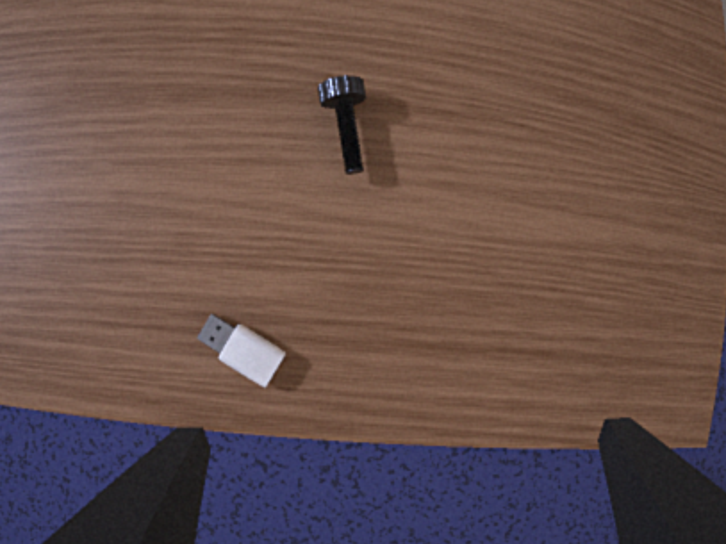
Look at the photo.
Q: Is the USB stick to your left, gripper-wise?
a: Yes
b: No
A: a
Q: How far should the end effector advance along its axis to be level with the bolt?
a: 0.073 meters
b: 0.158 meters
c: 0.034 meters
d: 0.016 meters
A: b
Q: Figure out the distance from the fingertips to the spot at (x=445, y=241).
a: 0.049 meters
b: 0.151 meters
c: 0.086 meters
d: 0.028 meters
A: b
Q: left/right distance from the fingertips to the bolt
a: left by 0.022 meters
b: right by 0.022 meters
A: a
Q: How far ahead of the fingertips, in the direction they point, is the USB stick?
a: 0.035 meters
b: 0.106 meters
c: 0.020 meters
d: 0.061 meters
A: b
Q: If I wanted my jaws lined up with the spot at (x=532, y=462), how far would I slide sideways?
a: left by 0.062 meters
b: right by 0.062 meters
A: b
